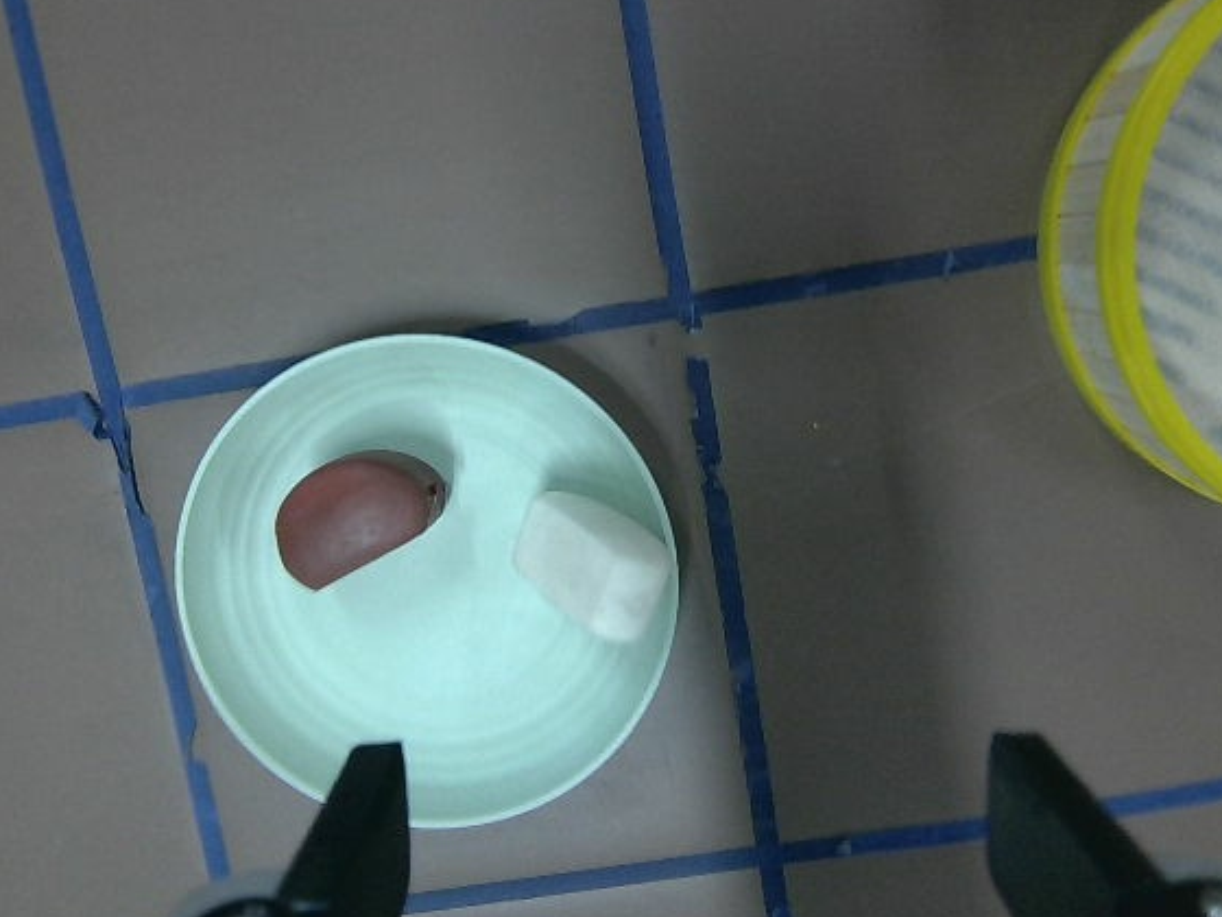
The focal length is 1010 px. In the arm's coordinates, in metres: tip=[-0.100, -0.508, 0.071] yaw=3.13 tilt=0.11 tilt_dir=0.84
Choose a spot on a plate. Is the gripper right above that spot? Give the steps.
Plate: at (435, 653)
Spot straight below the gripper: (692, 420)
Gap right in the picture ≈ -0.110 m
Gap up in the picture ≈ -0.095 m
Picture right, in the arm's axes = (cos(yaw), sin(yaw)) = (cos(3.13), sin(3.13)) = (-1.000, 0.012)
Picture up, in the arm's axes = (-sin(yaw), cos(yaw)) = (-0.012, -1.000)
Move = gap right * picture right + gap up * picture up = -0.110 * (-1.000, 0.012) + (-0.095) * (-0.012, -1.000) = (0.111, 0.094) m
Target = tip + move = (-0.100, -0.508) + (0.111, 0.094) = (0.011, -0.414) m
Distance to move = sqrt(0.111^2 + 0.094^2) = 0.145 m
Lined up (within 0.02 m)? 0.145 >= 0.02, so no
